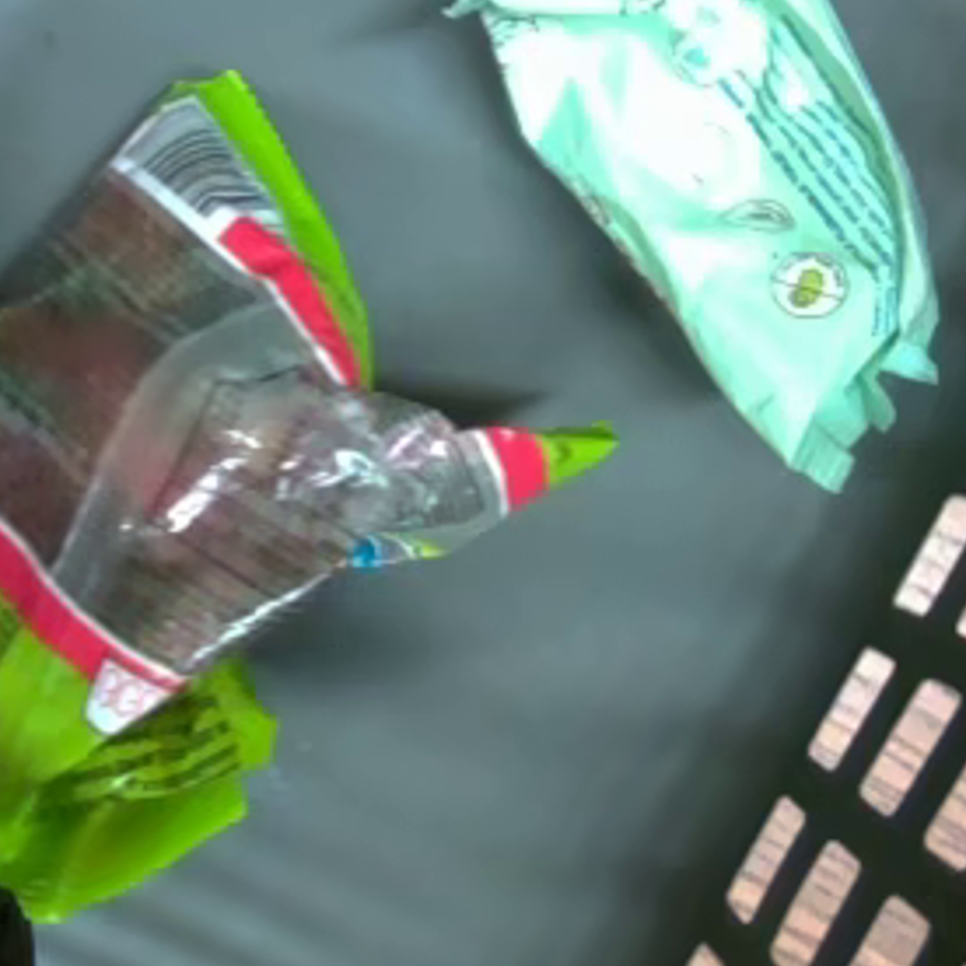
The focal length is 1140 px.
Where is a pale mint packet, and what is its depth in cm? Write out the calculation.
Position in the image: (701, 120)
Edges: (619, 243), (864, 80)
Size in pixels = √((864 − 619)² + (243 − 80)²) = 294 px
Real size ≈ 5.1 cm
Depth = focal length × real size ÷ size in pixels = 1140 × 5.1 ÷ 294 = 19.8 cm
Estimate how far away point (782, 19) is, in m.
0.20
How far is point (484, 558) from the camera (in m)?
0.25
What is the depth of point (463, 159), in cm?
24.2
